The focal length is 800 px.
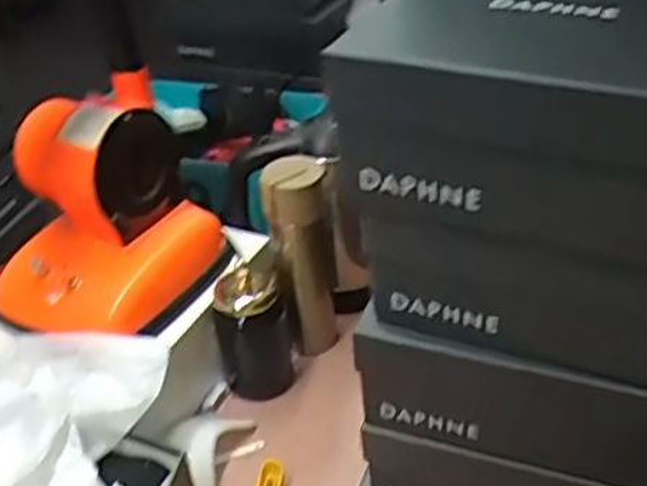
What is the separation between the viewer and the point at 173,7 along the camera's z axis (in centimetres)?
134.6

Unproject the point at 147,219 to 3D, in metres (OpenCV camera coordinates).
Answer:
(-0.179, -0.024, 0.821)

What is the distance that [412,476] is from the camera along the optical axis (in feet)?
2.02

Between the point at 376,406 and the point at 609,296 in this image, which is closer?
the point at 609,296

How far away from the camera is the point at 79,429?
728 millimetres

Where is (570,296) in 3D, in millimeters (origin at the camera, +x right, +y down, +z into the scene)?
(140, 30, 449)

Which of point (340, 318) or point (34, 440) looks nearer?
point (34, 440)

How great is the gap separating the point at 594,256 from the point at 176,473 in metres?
0.46

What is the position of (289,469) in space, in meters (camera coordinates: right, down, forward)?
(-0.035, 0.229, 0.803)

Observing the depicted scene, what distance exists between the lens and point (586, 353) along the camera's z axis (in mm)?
476

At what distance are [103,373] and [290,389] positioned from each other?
23.2cm

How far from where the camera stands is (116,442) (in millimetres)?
741

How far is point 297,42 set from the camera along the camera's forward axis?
134.2cm

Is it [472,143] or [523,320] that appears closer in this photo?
[472,143]

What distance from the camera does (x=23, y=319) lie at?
0.83 metres

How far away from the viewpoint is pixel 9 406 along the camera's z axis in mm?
679

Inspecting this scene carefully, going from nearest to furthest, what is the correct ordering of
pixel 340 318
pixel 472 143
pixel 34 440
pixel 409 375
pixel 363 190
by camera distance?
pixel 472 143
pixel 363 190
pixel 409 375
pixel 34 440
pixel 340 318

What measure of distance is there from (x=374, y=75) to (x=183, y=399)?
0.54 m

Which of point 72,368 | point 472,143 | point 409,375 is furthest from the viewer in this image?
point 72,368

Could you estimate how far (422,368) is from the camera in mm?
541

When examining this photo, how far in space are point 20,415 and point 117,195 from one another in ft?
0.74

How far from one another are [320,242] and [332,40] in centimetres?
59.3
